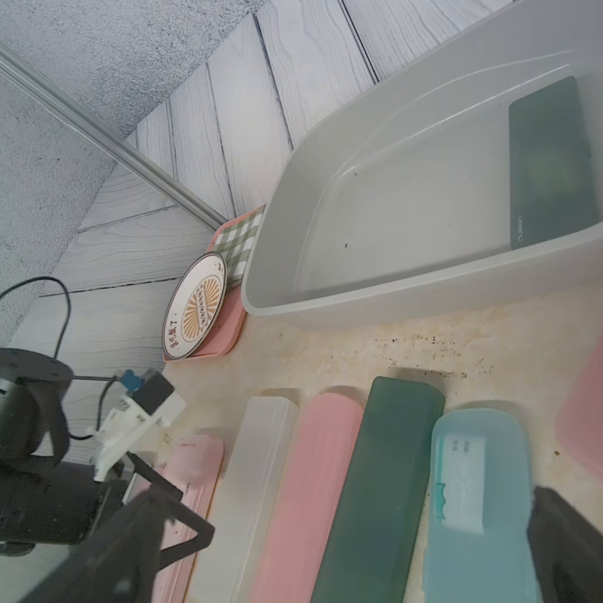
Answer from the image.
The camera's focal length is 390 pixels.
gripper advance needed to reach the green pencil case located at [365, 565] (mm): 115
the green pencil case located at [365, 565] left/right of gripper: right
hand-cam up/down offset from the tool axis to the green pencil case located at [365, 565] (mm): 240 down
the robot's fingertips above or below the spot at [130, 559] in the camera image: above
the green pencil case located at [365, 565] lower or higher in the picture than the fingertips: lower
